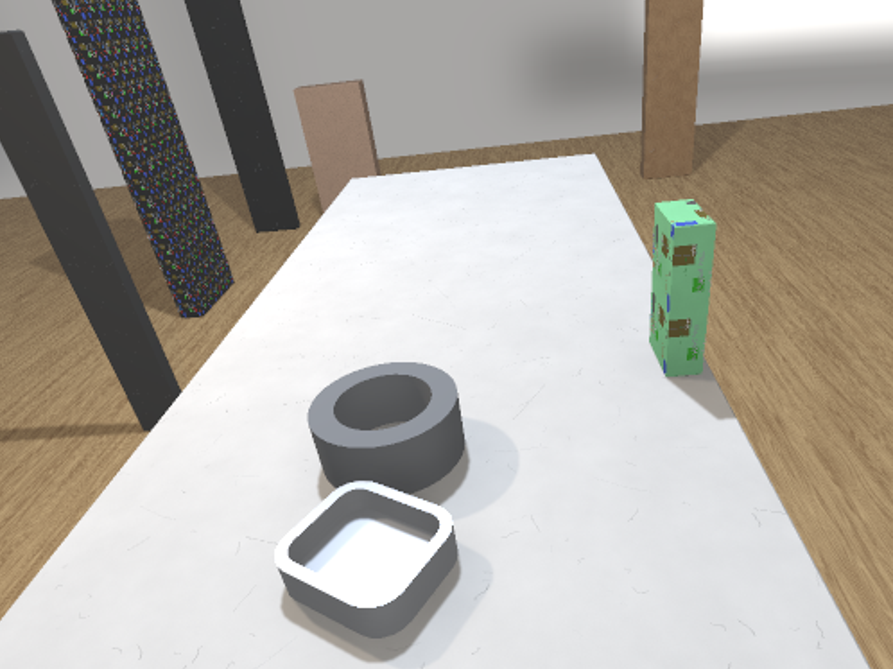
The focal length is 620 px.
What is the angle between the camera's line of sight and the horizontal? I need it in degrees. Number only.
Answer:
27
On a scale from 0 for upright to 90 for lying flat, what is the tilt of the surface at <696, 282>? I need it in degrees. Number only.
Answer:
0
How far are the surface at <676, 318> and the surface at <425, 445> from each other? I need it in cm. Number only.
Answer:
23.6
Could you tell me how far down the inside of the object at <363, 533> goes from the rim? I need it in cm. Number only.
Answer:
1.9
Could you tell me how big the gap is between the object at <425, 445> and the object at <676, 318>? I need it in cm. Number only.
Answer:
18.7
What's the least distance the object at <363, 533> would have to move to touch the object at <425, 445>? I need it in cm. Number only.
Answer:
1.0
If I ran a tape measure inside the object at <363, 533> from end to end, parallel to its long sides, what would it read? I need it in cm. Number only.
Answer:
8.0
